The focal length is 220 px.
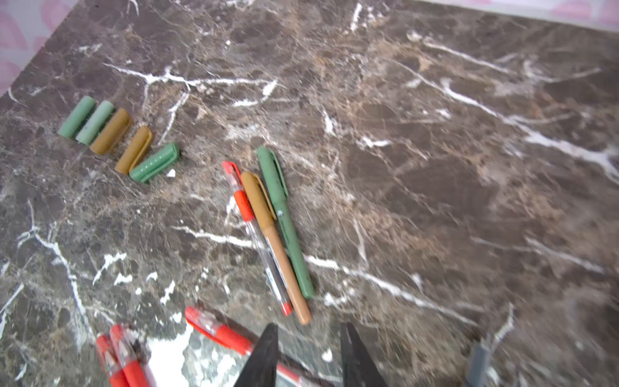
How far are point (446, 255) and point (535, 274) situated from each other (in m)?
0.060

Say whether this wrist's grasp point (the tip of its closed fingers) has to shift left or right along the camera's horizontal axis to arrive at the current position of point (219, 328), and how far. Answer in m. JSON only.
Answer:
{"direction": "left", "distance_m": 0.078}

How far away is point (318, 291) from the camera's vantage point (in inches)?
7.24

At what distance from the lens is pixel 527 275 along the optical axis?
0.161 metres

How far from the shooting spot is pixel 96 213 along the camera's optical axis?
0.250 metres

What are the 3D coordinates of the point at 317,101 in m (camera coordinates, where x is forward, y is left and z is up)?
(0.235, -0.012, 0.093)

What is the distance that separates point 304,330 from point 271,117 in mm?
196

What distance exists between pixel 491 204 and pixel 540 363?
104mm

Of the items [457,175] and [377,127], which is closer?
[457,175]

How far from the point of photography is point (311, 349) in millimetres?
174

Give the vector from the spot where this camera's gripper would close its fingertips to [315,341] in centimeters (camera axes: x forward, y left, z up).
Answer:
(8.0, -0.2, -5.9)

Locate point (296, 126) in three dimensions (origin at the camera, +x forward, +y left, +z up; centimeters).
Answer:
(23.2, 1.1, 6.7)

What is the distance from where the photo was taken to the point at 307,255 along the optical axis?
0.635ft

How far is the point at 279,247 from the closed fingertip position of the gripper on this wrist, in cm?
10.0

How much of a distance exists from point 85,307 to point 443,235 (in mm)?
348

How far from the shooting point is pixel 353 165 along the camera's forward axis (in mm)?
208

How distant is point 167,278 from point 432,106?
11.89 inches

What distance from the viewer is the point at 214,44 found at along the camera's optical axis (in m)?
0.288

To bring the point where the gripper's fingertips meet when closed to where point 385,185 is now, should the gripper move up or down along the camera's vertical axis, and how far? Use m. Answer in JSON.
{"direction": "up", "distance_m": 0.058}

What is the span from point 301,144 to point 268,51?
0.130 metres

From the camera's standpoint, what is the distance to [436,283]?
17.0 centimetres

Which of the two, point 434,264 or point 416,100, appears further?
point 416,100

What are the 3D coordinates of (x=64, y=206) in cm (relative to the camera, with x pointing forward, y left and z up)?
(26.0, 29.1, -1.5)

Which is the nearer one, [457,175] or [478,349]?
[478,349]

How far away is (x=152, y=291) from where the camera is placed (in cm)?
21.2
